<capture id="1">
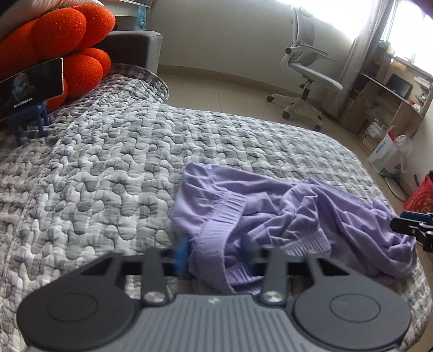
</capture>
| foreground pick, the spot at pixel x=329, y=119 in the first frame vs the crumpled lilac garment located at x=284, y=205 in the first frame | The crumpled lilac garment located at x=284, y=205 in the first frame. |
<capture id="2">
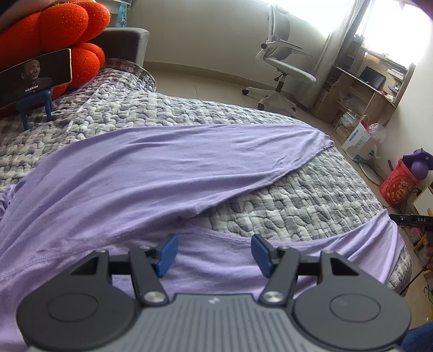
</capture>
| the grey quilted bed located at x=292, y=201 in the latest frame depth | 261 millimetres. |
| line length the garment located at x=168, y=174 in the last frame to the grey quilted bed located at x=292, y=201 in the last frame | 166 millimetres. |
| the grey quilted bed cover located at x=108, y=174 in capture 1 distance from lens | 204 millimetres. |
